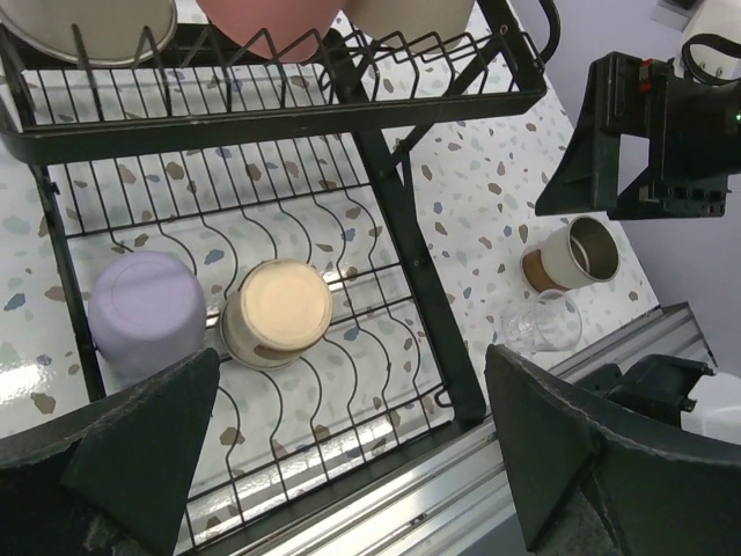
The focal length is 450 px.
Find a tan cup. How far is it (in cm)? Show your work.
Location: (582, 248)
Edge pixels: (533, 288), (611, 237)
Span in the image = sqrt((611 - 533)^2 + (288 - 237)^2) = 93 px
True span ≈ 10.4 cm
Depth = focal length * true span / span in the image = 450 * 10.4 / 93 = 50.3 cm
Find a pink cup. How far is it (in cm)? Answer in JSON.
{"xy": [240, 20], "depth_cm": 22.0}
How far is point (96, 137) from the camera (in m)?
0.15
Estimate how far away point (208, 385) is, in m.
0.14
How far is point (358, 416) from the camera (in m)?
0.42
